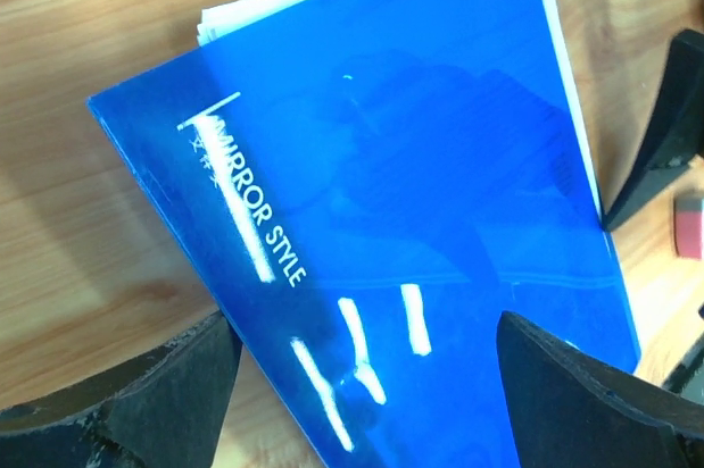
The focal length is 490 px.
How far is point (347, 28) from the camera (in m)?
0.18
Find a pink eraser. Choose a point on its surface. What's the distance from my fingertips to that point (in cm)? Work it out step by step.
Where the fingertips would meet: pixel (369, 313), depth ≈ 14.9 cm
Pink eraser: pixel (701, 206), depth ≈ 36.7 cm
Forward = object depth - fingertip depth = 36.7 - 14.9 = 21.8 cm
Right of the fingertips ≈ 24.8 cm
Down from the fingertips ≈ -5.5 cm
Straight-line distance = √(forward² + right² + down²) = √(21.8² + 24.8² + (-5.5)²) = 33.5 cm
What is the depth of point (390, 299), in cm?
20.5
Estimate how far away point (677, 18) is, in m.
0.35
